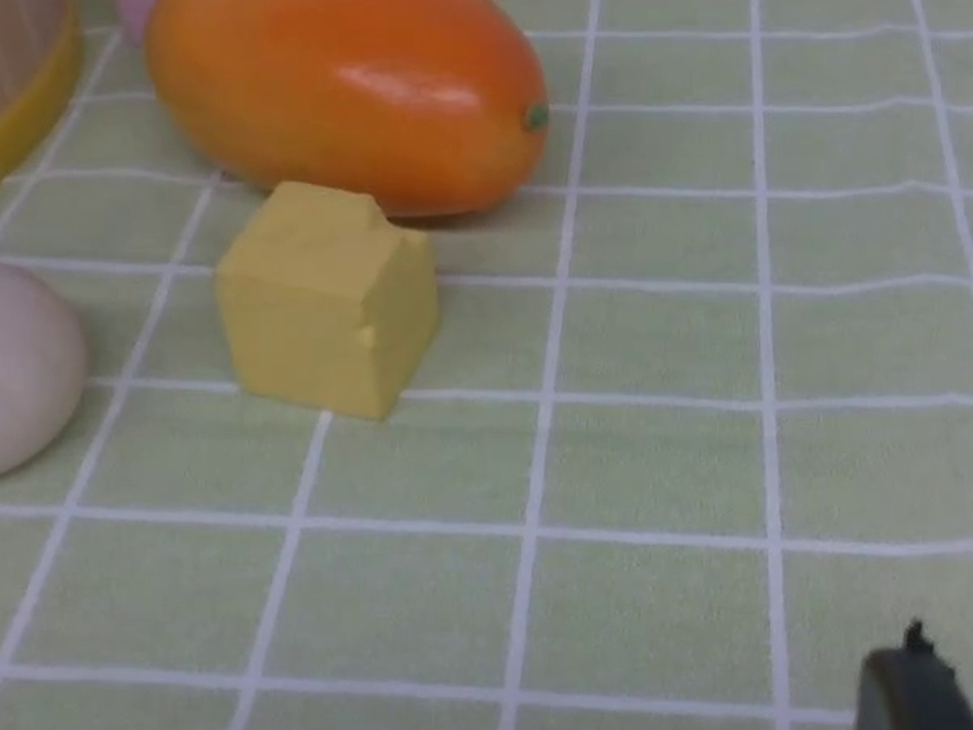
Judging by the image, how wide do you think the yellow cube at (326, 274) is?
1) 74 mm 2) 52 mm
2)

